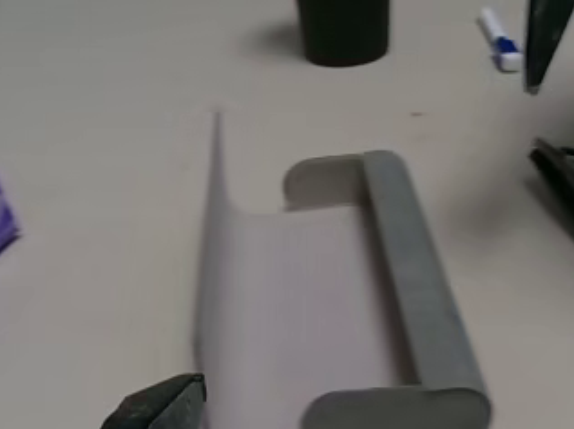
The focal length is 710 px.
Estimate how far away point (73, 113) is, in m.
0.45
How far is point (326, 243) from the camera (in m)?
0.31
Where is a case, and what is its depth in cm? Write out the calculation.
Position in the image: (335, 308)
Edges: (197, 297), (441, 265)
Apparent span = √((441 − 197)² + (297 − 265)²) = 246 px
Real span ≈ 9.6 cm
Distance = focal length × real span ÷ apparent span = 710 × 9.6 ÷ 246 = 27.7 cm
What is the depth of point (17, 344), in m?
0.28
